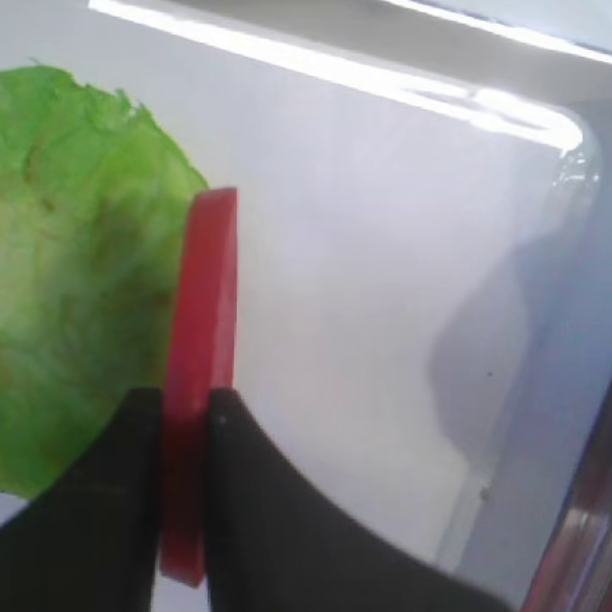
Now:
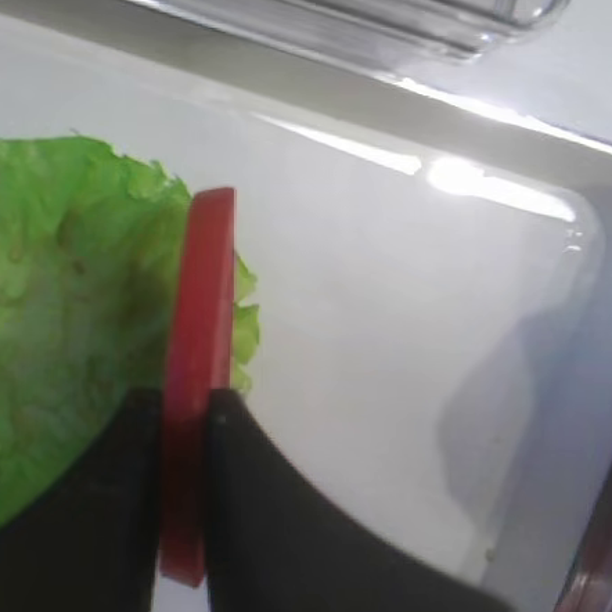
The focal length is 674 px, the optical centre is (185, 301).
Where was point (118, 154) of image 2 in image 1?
[80, 83]
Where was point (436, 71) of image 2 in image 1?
out of view
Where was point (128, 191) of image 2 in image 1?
[92, 123]
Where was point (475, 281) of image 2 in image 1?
[465, 209]
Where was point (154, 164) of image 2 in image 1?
[118, 92]
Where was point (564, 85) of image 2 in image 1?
out of view
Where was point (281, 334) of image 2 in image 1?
[263, 270]
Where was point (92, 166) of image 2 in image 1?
[57, 99]
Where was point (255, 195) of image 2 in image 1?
[231, 125]
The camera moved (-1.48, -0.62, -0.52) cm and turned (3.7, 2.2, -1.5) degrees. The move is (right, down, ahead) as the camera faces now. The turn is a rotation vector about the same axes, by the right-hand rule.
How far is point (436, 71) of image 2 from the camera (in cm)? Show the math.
In image 1: out of view, so can't triangulate
Depth ≈ 20.3 cm
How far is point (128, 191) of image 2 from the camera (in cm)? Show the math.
In image 1: (92, 123)
Lens distortion: small
Corrected for the turn = (92, 123) rotated by (-3.7, -2.2, 1.5) degrees = (71, 165)
Parallax in x = 71 − 128 = -57 px
Pixels from centre = 71 − 185 = -114 px
Depth = (focal length × move right − pixels from centre × move ahead) ÷ parallax = (674 × (-1.48) − (-114) × (-0.52)) ÷ (-57) = (-997.52 − 59.28) ÷ (-57) = -1056.8 ÷ (-57) = 18.5 cm
